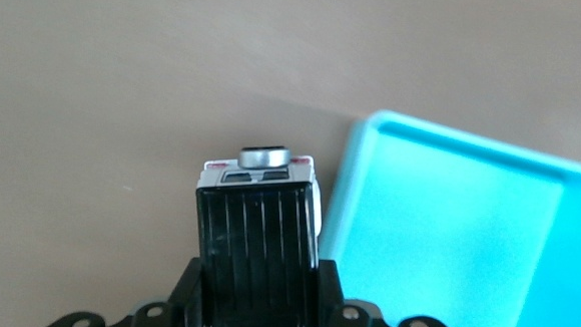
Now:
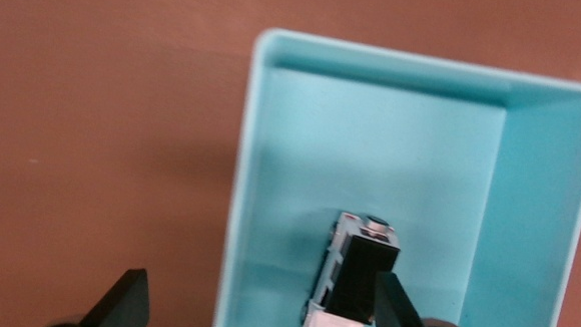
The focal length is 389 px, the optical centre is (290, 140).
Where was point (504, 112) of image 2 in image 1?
[562, 186]
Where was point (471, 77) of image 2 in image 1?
[549, 164]
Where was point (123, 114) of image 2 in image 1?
[214, 155]
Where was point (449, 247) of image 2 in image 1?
[497, 303]
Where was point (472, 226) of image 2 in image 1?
[520, 286]
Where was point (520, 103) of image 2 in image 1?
out of view
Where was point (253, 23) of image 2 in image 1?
[343, 84]
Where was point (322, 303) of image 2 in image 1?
out of view
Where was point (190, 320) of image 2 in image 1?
out of view
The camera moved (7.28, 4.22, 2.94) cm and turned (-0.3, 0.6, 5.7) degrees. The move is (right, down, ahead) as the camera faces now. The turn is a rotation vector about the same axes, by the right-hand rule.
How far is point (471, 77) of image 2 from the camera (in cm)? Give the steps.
Same point in image 1: (549, 164)
Lens distortion: small
Without the rotation = (549, 164) rotated by (0.3, -0.6, -5.7) degrees = (544, 136)
Disparity in x = 544 − 471 = 73 px
Pixels from centre = 544 − 290 = 254 px
Depth = (focal length × move right − pixels from centre × move ahead) / disparity = (389 × 7.28 − 254 × 2.94) / 73 = (2831.92 − 746.76) / 73 = 2085.16 / 73 = 28.6 cm
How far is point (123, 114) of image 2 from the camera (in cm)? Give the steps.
Same point in image 1: (214, 155)
Lens distortion: small
Without the rotation = (214, 155) rotated by (0.3, -0.6, -5.7) degrees = (212, 161)
Disparity in x = 212 − 123 = 89 px
Pixels from centre = 212 − 290 = -78 px
Depth = (focal length × move right − pixels from centre × move ahead) / disparity = (389 × 7.28 − (-78) × 2.94) / 89 = (2831.92 − (-229.32)) / 89 = 3061.24 / 89 = 34.4 cm
